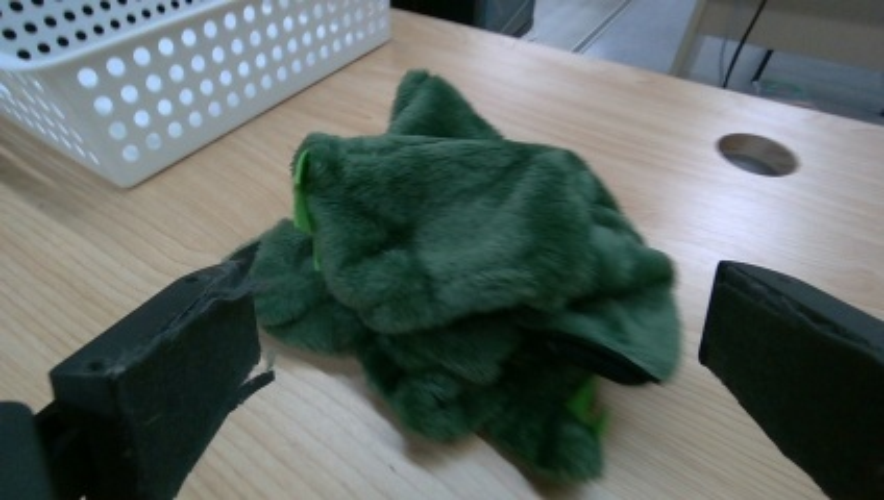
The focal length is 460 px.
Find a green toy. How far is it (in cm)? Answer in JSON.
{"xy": [459, 265], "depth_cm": 14.7}
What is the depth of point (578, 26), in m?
1.842
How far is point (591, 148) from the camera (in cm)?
30.6
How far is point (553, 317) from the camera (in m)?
0.150
